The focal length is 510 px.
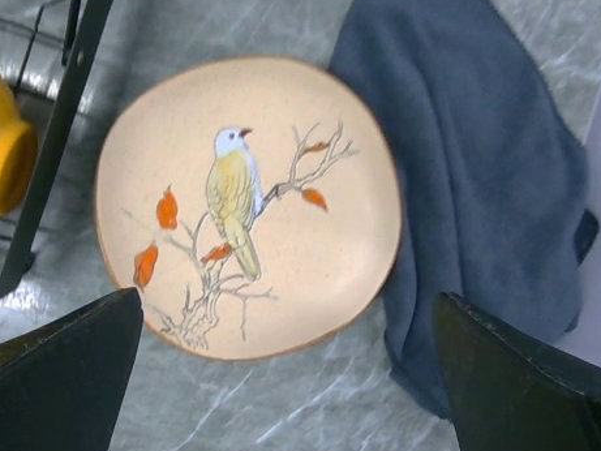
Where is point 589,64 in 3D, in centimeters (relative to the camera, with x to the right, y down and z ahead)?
(23.0, -12.8, 40.7)

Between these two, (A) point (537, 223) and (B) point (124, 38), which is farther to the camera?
(A) point (537, 223)

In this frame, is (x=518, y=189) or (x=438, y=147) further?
(x=518, y=189)

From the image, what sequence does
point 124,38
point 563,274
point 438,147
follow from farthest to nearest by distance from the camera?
point 563,274 > point 438,147 > point 124,38

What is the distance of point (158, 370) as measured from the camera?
364mm

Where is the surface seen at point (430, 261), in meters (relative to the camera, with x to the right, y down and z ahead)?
(0.094, 0.026, 0.368)

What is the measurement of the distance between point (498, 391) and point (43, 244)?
32.2 centimetres

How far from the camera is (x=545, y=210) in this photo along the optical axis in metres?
0.396

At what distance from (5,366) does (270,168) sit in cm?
27.4

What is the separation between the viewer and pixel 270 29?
0.358 meters

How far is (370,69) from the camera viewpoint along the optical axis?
1.190 ft

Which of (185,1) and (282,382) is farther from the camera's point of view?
(282,382)

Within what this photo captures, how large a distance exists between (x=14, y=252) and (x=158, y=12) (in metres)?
0.179

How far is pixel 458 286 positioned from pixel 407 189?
8.0 cm

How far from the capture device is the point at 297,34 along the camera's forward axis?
1.186 feet

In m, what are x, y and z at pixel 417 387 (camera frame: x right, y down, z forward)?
(0.087, 0.120, 0.376)

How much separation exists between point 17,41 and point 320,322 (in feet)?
0.884

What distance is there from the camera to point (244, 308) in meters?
0.356

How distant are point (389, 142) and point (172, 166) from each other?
152 mm

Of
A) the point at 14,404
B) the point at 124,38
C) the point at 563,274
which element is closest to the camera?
the point at 14,404

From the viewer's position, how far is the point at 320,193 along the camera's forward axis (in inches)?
14.09

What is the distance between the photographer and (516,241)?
39.1 centimetres

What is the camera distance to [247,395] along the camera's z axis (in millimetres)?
378
